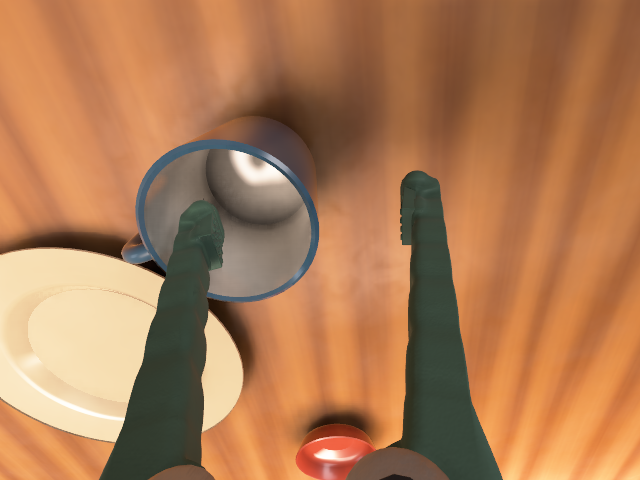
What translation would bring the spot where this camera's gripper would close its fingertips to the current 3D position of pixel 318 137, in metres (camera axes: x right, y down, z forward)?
(0.005, -0.055, 0.055)

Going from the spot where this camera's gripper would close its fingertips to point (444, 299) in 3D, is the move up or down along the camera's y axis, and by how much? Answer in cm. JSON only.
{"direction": "down", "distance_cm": 3.4}

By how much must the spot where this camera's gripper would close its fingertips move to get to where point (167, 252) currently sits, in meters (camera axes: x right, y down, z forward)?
(-0.077, 0.025, -0.002)

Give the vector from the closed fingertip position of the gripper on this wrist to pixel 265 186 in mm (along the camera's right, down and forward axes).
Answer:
(-36, -22, 66)

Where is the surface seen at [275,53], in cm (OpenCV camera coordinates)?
(-2.9, -12.0, 20.2)

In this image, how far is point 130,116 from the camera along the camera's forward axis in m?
0.220

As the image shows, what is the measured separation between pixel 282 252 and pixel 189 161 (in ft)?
0.260

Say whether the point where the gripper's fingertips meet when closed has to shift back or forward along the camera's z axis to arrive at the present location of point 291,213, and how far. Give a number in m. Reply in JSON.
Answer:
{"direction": "forward", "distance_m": 0.077}

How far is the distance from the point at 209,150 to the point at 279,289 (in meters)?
0.120

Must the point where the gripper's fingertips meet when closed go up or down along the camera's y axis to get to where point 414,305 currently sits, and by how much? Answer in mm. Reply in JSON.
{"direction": "down", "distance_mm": 36}

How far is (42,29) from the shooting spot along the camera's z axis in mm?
195

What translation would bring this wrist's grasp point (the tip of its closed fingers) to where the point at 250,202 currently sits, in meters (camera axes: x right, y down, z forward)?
(-0.048, -0.011, 0.072)

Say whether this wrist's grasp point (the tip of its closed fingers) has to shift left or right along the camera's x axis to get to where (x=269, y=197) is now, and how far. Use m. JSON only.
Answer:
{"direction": "left", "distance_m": 0.033}

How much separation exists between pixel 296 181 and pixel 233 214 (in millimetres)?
121

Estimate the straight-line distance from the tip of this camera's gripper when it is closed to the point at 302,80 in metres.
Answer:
0.095

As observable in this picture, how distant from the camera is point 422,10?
19.2cm

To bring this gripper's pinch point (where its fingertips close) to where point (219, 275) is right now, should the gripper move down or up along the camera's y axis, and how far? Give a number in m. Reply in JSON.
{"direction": "down", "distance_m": 0.040}

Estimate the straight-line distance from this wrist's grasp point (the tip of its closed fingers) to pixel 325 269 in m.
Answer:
0.119

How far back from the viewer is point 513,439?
16.24 inches

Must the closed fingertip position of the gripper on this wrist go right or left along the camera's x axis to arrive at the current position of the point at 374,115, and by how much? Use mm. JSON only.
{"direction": "right", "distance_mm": 44}
